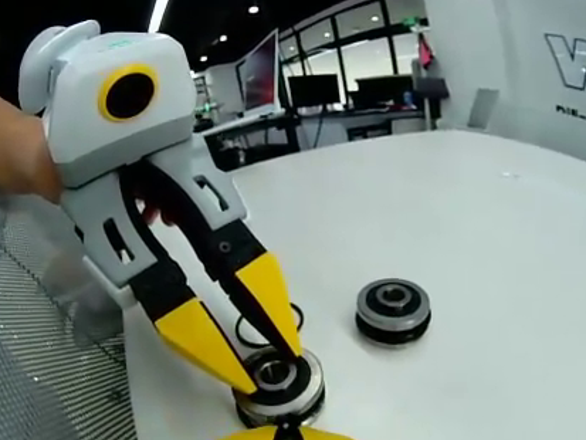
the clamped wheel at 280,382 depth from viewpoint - 11.3 centimetres
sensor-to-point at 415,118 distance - 193.6 centimetres
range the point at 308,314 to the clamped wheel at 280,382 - 7.0 centimetres
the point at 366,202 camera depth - 35.2 centimetres
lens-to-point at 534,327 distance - 13.1 centimetres
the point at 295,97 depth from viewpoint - 207.5 centimetres
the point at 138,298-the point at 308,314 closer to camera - The point at 138,298
